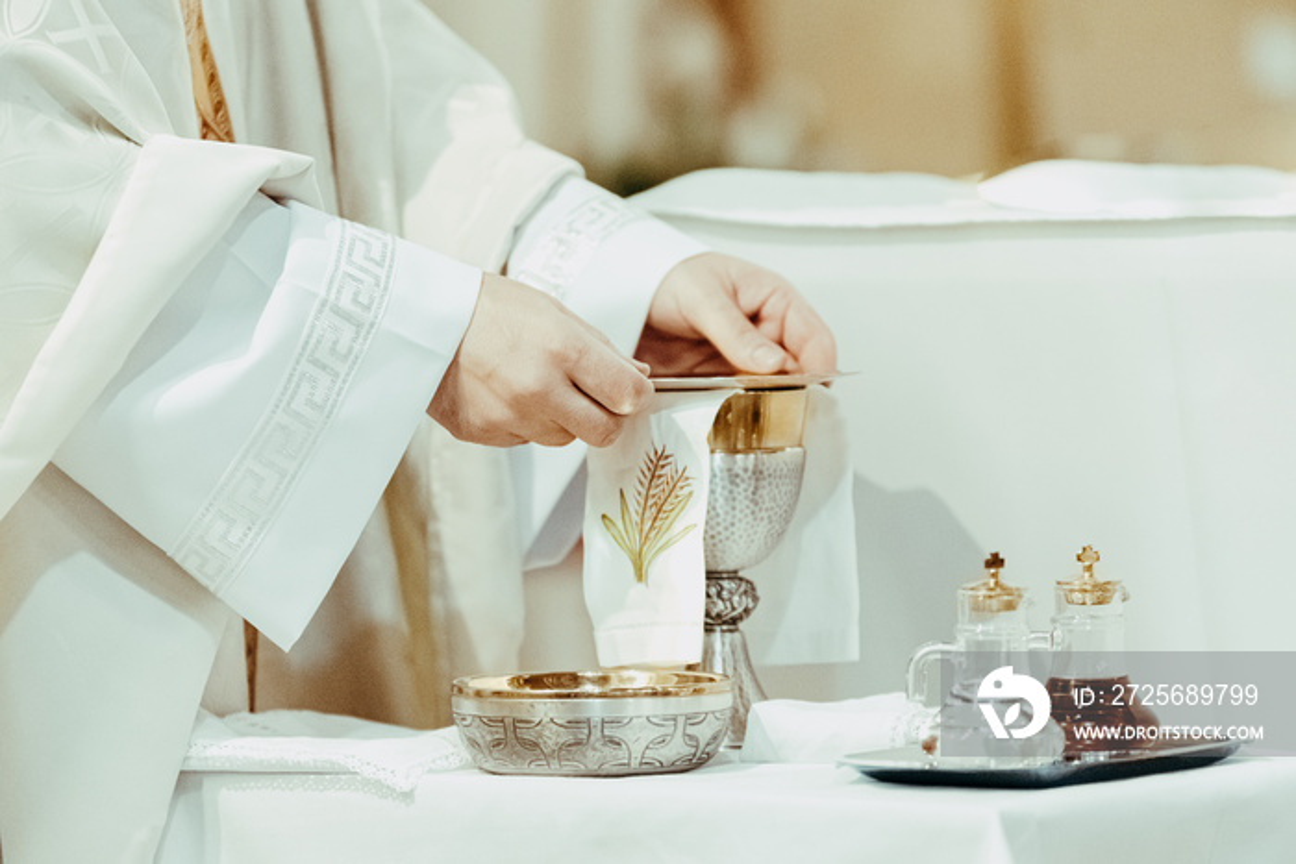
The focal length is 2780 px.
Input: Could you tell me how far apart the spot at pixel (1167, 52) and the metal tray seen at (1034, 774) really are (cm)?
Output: 88.8 centimetres.
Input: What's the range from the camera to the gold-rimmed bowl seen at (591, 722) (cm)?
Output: 153.3 centimetres.
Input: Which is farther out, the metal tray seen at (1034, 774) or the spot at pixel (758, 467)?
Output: The spot at pixel (758, 467).
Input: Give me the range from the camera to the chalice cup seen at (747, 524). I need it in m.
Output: 1.773 metres.
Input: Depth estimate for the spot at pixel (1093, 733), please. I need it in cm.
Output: 153.3 centimetres.
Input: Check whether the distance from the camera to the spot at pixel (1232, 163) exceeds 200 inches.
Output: No.
